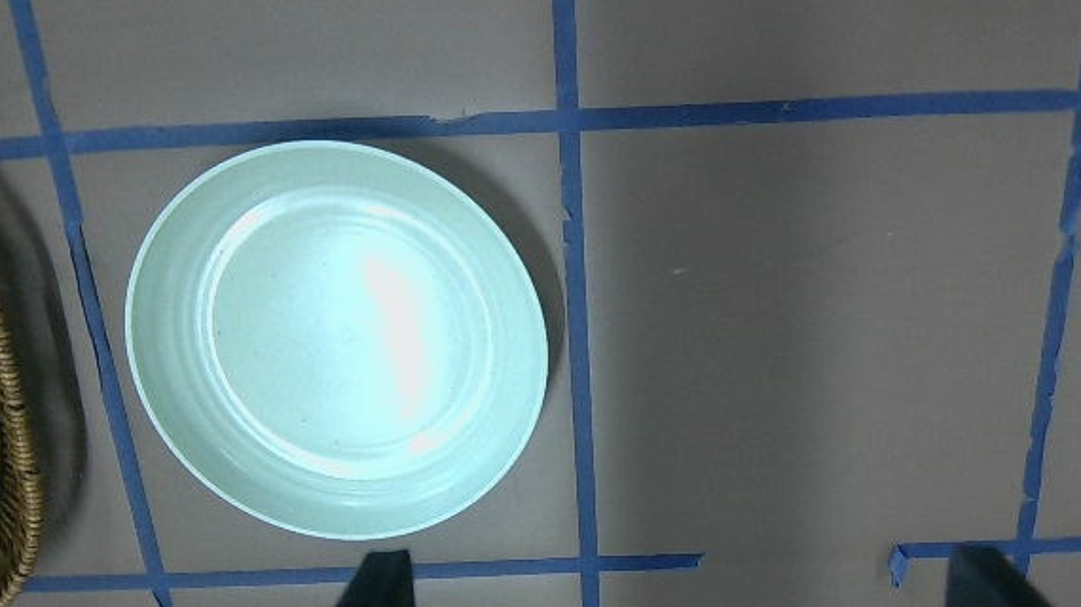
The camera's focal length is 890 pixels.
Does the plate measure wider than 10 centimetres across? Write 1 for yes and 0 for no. 1
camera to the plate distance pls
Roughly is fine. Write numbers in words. Forty-four centimetres
